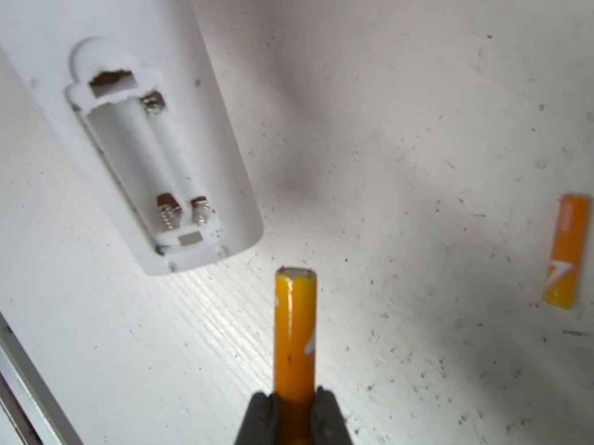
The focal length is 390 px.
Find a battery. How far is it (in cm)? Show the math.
Location: (565, 265)
Edge pixels: (557, 306), (577, 194)
Apparent span = √((577 - 557)² + (306 - 194)²) = 114 px
Actual span ≈ 4.5 cm
Distance from the camera = focal length × actual span / apparent span = 390 × 4.5 / 114 = 15.4 cm
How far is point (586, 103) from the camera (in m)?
0.17
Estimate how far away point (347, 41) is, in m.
0.20
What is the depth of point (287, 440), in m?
0.09
